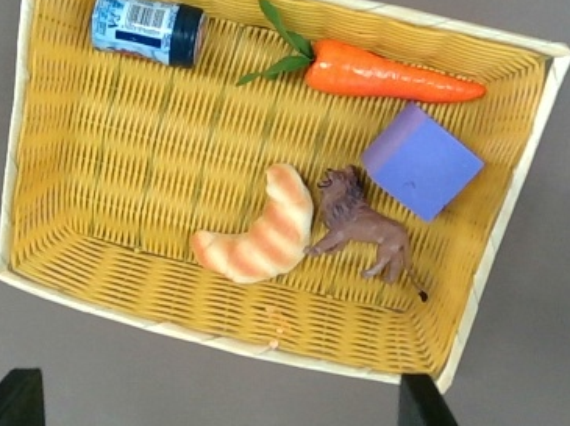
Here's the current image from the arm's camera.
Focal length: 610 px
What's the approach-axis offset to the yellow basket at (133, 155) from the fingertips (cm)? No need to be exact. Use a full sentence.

Ignoring sideways offset, the yellow basket is ahead of the fingertips along the gripper's pointing direction by 36 cm.

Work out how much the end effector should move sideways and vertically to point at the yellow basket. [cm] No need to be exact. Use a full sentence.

To point right at the yellow basket, I need to shift 10 cm left and 3 cm up.

